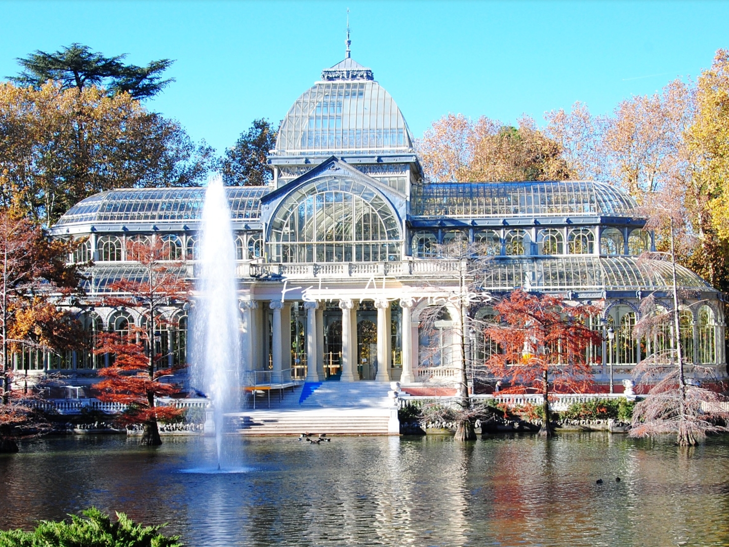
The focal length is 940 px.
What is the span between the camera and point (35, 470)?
99.1 feet

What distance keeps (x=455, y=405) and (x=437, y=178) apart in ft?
121

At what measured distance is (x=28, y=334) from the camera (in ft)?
128

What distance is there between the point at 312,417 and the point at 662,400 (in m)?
14.7

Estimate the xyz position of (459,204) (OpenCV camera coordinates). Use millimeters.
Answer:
(5232, -3780, 51645)

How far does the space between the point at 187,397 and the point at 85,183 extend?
92.6 feet

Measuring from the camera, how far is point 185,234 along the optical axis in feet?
173

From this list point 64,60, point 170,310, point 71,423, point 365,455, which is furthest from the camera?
point 64,60

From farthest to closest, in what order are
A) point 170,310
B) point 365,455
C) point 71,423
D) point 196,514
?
point 170,310
point 71,423
point 365,455
point 196,514

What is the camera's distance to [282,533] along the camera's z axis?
68.9 ft

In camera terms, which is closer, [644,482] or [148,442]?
[644,482]

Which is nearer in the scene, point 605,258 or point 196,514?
point 196,514

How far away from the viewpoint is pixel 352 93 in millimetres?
54405

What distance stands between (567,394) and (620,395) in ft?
7.43

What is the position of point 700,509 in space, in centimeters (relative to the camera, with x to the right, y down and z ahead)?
(826, 580, 2288)

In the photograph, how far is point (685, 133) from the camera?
56696mm

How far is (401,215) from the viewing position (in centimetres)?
4881

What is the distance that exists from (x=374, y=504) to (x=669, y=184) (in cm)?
2447

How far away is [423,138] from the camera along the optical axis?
7522 centimetres

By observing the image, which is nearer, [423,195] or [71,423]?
[71,423]

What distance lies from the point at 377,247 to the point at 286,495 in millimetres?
25479

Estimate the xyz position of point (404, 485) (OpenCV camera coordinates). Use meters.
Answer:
(1.13, 6.00, 26.58)

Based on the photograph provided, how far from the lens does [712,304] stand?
47299mm
